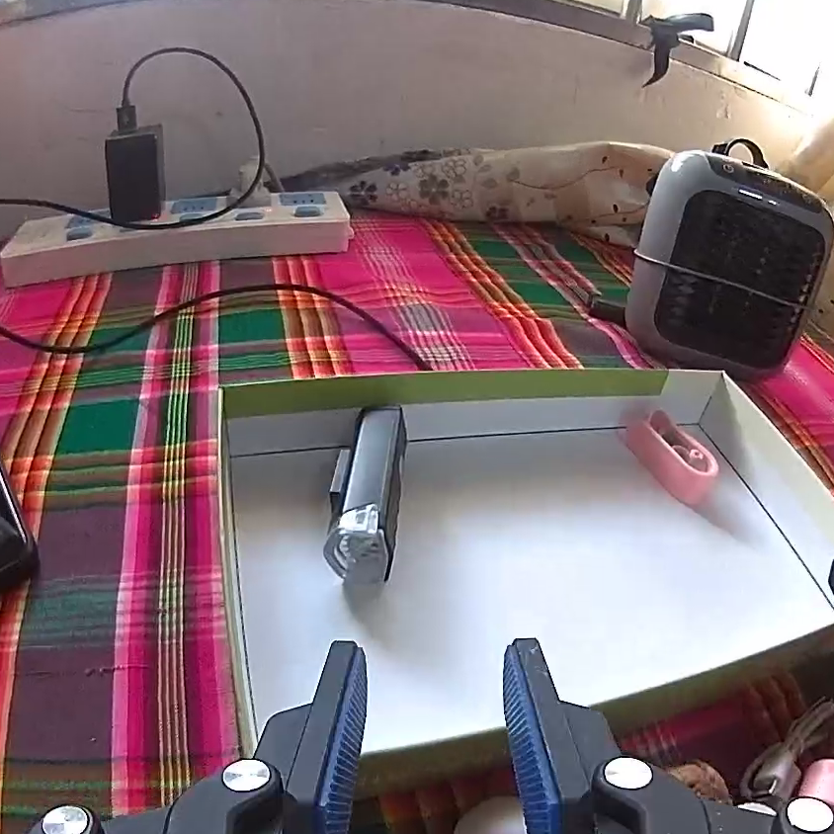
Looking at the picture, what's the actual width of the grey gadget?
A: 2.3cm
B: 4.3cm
A
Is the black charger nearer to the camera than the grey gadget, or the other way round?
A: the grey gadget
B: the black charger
A
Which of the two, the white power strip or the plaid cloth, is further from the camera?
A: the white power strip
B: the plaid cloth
A
